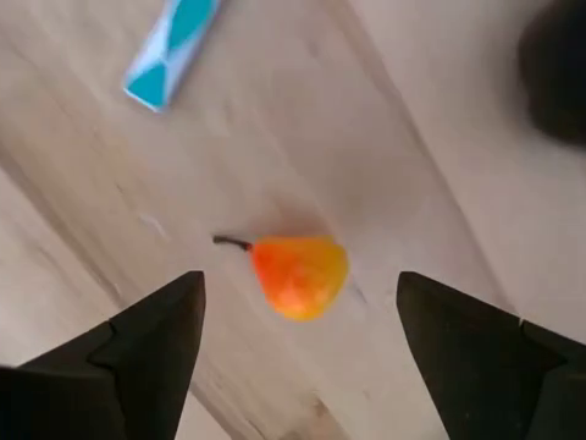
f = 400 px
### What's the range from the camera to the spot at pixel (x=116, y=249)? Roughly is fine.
15 cm

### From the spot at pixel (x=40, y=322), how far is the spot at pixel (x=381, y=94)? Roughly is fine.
16 cm

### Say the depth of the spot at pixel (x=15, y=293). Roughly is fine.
15 cm

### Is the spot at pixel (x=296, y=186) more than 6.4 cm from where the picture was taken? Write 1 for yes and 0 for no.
1

